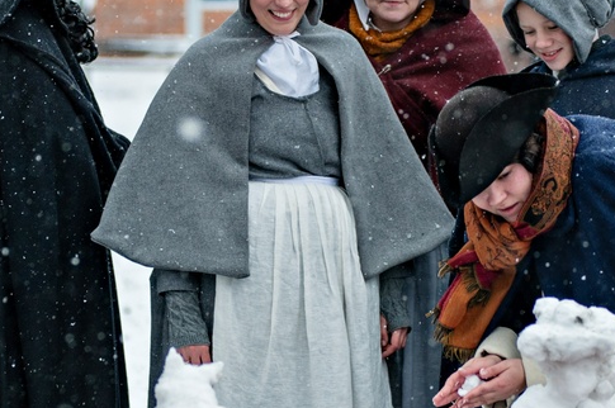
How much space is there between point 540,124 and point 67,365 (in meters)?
2.23

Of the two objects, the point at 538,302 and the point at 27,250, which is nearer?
the point at 538,302

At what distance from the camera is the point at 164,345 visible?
7950 millimetres

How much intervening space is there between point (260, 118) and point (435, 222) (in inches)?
22.9

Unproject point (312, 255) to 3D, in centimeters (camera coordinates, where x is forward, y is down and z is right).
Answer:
(799, 13, 1)

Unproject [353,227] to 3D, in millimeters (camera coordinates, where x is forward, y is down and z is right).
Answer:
(8141, 63, 122)

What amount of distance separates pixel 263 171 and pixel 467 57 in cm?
134

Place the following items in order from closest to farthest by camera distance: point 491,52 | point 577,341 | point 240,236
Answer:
1. point 577,341
2. point 240,236
3. point 491,52

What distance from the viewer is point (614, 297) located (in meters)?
6.58

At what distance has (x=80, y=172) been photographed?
8333mm

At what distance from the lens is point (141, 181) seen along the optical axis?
26.1ft

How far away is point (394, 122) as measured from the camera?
8.41 meters

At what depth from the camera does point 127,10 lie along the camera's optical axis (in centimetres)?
5814

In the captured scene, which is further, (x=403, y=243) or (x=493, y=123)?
(x=403, y=243)

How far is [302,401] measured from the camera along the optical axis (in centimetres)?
794

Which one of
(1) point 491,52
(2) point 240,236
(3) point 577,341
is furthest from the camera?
(1) point 491,52

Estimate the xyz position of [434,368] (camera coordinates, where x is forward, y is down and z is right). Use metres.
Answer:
(8.40, 0.45, 0.35)

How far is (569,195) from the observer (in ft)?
21.5

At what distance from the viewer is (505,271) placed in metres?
6.94

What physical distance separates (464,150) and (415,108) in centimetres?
288

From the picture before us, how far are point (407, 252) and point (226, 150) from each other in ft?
1.84

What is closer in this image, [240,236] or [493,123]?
[493,123]

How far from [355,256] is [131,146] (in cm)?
67
